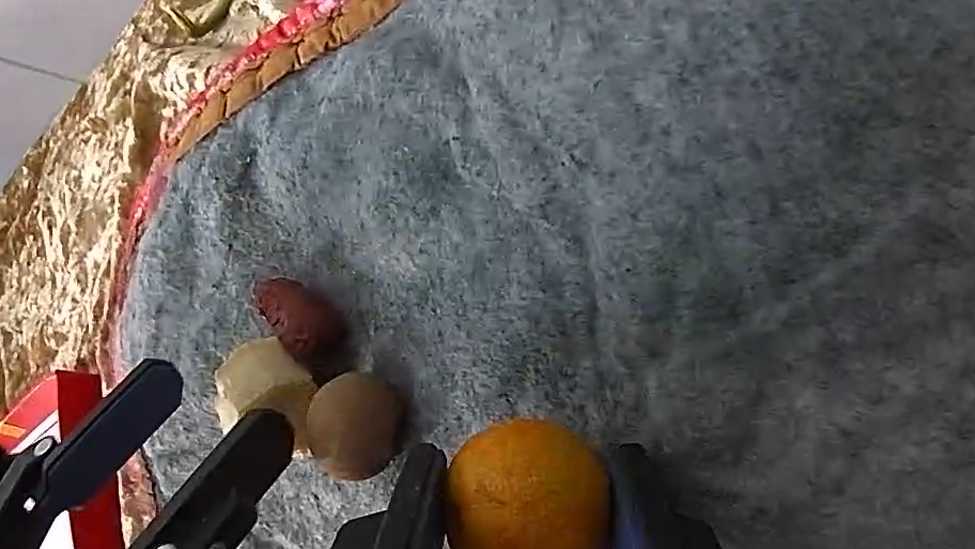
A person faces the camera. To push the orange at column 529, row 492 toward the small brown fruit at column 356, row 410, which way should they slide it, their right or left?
right
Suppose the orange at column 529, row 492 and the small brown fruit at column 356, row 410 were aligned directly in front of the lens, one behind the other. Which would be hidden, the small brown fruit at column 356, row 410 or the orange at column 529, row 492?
the small brown fruit
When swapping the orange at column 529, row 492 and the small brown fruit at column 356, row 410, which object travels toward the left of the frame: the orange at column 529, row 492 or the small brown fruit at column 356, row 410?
the orange
